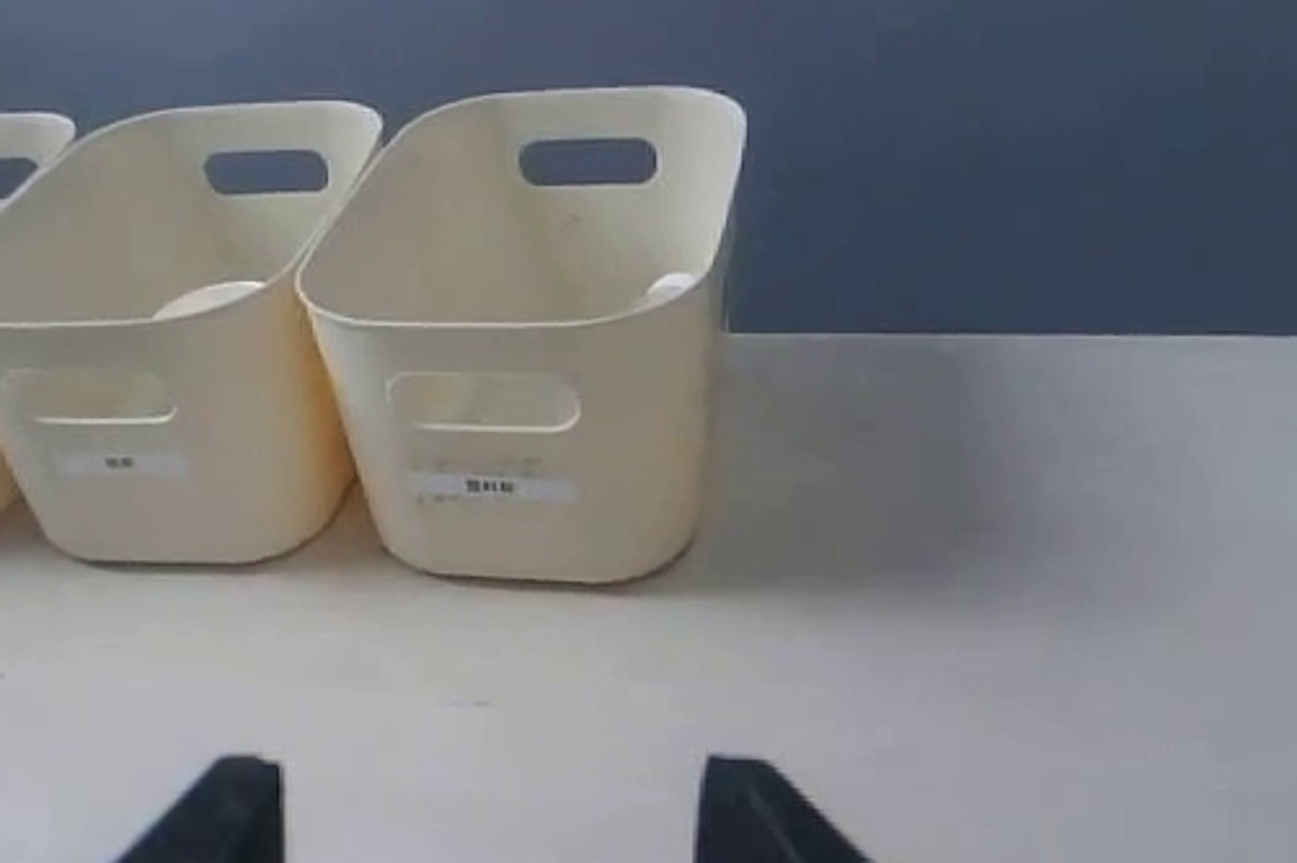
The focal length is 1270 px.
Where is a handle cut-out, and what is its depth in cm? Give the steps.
Position in the image: (65, 394)
Edges: (11, 395), (169, 395)
Apparent size = 169 − 11 = 158 px
Physical size ≈ 6.9 cm
Depth = focal length × physical size / apparent size = 1270 × 6.9 / 158 = 55.5 cm
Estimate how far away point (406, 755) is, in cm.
50.4
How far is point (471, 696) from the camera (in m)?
0.525
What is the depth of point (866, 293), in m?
1.005
